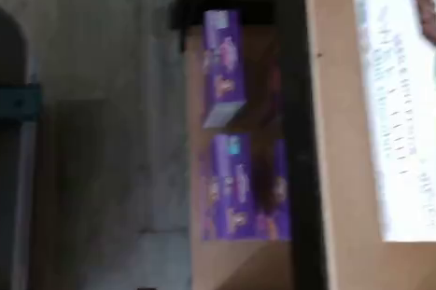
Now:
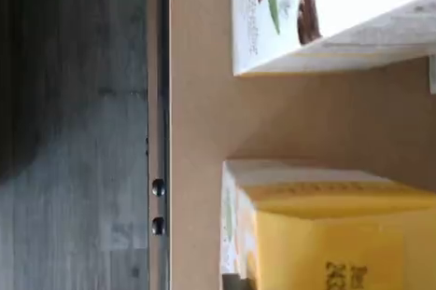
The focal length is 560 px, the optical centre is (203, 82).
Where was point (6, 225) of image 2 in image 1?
out of view
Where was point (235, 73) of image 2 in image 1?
[388, 239]
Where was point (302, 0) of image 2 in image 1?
out of view
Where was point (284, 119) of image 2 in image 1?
[432, 281]
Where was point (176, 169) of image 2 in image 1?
out of view
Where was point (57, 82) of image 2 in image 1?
[99, 222]
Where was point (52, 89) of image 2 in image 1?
[94, 229]
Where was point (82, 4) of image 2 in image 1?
[124, 144]
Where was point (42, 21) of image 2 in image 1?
[86, 162]
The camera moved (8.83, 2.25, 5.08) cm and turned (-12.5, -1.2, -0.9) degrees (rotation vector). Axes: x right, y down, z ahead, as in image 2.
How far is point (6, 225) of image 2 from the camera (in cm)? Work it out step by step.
In image 1: out of view, so can't triangulate
Depth ≈ 94.0 cm
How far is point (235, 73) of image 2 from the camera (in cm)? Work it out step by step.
In image 1: (388, 239)
Lens distortion: small
With the camera's turn undone = (388, 239) rotated by (12.5, 1.2, 0.9) degrees = (393, 116)
Disparity in x = 393 − 235 = 158 px
Pixels from centre = 393 − 203 = 190 px
Depth = (focal length × move right − pixels from centre × move ahead) ÷ disparity = (560 × 8.83 − 190 × 5.08) ÷ 158 = (4944.8 − 965.2) ÷ 158 = 3979.6 ÷ 158 = 25.2 cm
